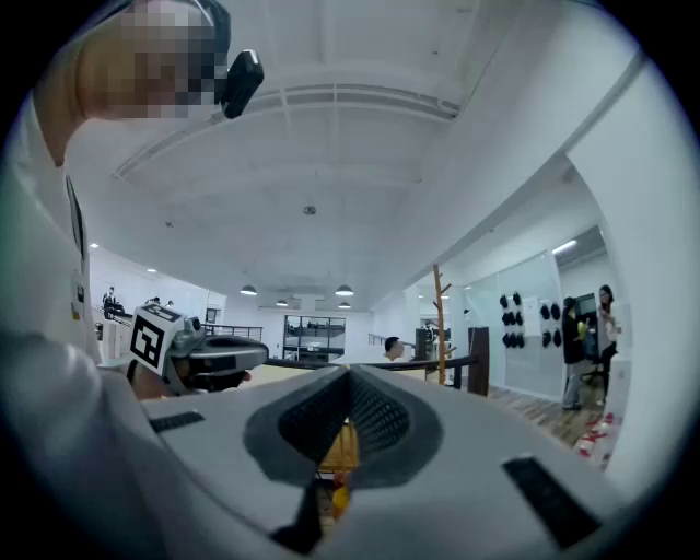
the surface at [498, 329] camera range - 2.7 m
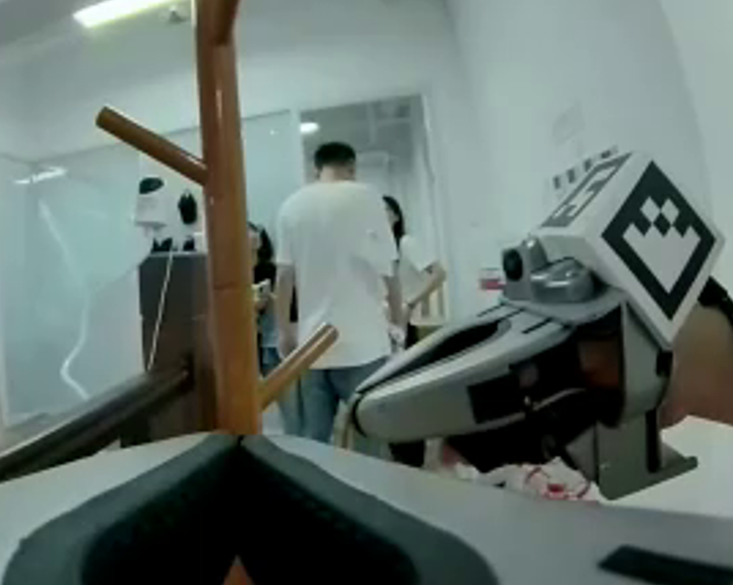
the surface at [499, 64] camera range - 2.1 m
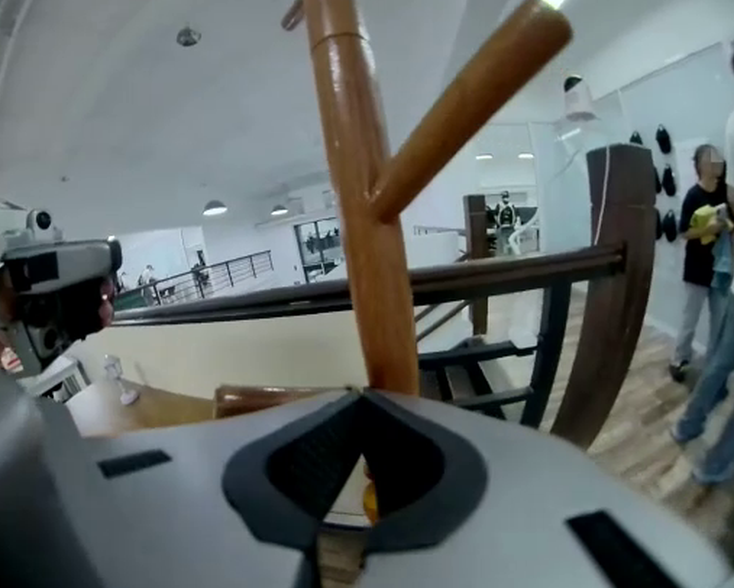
the surface at [296, 122] camera range - 3.1 m
